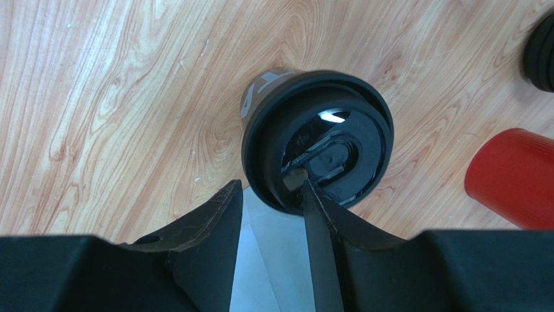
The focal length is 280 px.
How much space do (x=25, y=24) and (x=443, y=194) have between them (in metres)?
0.437

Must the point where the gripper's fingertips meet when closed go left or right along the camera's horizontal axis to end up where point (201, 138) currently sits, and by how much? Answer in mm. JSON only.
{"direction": "left", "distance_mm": 60}

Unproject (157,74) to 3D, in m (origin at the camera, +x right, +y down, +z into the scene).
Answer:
(-0.086, -0.058, 0.205)

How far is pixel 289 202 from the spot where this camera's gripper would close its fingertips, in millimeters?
13

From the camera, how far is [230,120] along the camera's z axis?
236mm

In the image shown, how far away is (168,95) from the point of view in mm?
213

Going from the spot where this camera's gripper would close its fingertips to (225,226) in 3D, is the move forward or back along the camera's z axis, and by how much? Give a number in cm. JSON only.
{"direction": "back", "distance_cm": 5.2}

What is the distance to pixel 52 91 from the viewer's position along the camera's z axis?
190 millimetres

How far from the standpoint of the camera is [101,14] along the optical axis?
0.180 metres

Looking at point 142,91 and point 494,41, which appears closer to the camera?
point 142,91

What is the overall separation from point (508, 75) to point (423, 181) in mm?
145

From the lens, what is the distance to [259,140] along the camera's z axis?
0.142m

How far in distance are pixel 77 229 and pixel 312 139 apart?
225 mm

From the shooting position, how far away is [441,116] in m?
0.301

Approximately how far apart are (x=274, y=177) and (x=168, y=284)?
9.0cm

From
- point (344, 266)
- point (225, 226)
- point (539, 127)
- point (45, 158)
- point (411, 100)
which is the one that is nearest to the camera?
point (344, 266)

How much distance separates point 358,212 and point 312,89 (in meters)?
0.231

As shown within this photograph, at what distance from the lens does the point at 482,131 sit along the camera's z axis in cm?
33.0

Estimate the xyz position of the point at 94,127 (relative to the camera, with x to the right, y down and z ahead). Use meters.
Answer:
(-0.134, -0.020, 0.208)

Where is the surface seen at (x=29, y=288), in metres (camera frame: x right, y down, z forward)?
(-0.026, 0.015, 0.030)

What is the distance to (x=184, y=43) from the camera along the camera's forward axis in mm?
201

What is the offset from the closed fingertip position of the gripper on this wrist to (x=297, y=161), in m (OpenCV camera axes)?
(0.013, -0.014, -0.007)

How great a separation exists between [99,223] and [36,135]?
0.088 meters

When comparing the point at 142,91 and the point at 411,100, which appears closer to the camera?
the point at 142,91

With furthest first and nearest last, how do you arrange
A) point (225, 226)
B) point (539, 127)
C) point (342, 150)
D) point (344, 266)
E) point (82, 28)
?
point (539, 127)
point (82, 28)
point (342, 150)
point (225, 226)
point (344, 266)

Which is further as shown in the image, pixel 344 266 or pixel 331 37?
pixel 331 37

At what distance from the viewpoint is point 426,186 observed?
13.51 inches
